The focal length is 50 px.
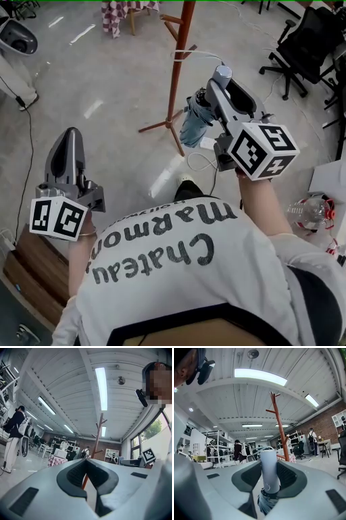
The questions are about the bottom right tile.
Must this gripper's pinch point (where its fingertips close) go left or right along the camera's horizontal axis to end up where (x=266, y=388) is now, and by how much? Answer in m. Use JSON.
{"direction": "right", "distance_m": 0.145}

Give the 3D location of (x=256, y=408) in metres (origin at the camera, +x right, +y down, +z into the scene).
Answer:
(-0.192, -1.209, 2.283)

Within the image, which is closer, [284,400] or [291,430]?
[284,400]

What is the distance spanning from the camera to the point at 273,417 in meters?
3.202

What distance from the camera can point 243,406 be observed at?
2.088 m

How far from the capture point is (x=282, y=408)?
7.787 feet

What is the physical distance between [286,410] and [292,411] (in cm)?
45.9

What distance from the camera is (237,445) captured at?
1.657 meters

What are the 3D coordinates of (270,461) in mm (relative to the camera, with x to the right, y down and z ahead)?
(19, 56, 93)

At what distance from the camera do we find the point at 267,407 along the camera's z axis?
227.5 cm

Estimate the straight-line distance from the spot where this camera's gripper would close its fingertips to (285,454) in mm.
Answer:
304

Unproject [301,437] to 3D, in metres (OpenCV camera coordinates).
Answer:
(3.154, 0.233, 3.138)

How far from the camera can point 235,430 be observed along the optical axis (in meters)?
4.294

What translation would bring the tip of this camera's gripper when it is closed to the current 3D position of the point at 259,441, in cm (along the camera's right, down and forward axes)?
(-4.3, 83.2, 612.4)

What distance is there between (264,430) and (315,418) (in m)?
4.393

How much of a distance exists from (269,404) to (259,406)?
0.479 metres

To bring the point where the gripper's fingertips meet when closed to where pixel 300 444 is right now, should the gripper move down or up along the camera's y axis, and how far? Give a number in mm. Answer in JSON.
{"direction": "down", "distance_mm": 667}

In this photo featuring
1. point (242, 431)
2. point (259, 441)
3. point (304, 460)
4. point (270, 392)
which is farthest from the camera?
point (259, 441)

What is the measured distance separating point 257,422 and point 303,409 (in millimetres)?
3221

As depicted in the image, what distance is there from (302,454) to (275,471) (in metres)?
4.122

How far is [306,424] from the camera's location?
2.995m

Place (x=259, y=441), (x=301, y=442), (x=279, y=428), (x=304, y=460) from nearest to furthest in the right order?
(x=279, y=428) < (x=304, y=460) < (x=301, y=442) < (x=259, y=441)

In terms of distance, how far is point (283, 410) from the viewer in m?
2.558

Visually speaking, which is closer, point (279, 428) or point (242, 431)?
point (279, 428)

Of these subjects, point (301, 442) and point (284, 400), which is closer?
point (284, 400)

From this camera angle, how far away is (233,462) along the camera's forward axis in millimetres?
1771

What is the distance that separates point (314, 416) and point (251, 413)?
419.1 cm
